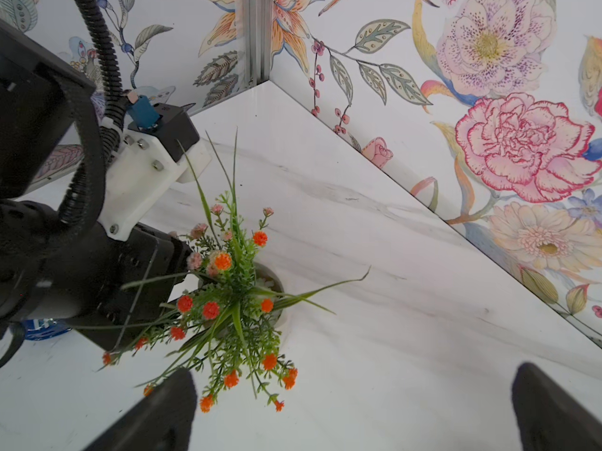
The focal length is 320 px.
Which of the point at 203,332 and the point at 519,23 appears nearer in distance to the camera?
the point at 203,332

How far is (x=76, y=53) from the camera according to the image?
397mm

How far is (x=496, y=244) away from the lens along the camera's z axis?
0.442m

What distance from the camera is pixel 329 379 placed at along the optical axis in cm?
34.5

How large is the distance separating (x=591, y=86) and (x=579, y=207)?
133mm

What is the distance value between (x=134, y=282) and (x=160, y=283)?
0.047ft

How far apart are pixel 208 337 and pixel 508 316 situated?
390 millimetres

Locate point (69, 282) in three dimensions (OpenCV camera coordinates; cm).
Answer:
(-11.5, 2.6, 18.2)

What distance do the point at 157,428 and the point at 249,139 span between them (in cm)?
45.6

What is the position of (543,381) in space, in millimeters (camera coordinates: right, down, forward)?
(61, 37, 72)

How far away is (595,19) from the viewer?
0.245m

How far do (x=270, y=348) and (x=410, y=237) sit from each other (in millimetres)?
292

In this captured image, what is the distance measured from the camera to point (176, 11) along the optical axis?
0.437 metres

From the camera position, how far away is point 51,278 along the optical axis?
174mm

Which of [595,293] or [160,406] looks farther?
[595,293]

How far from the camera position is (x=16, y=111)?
11.7cm

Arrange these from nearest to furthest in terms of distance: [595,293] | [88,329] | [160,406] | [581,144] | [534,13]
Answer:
[160,406] → [88,329] → [534,13] → [581,144] → [595,293]

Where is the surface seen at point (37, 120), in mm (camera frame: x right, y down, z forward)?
(-89, -34, 123)

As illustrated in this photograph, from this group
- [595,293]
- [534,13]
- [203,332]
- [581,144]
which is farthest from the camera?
[595,293]

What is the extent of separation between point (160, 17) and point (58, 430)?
429 mm

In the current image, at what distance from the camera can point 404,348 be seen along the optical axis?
0.368 metres

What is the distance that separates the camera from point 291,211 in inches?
17.80
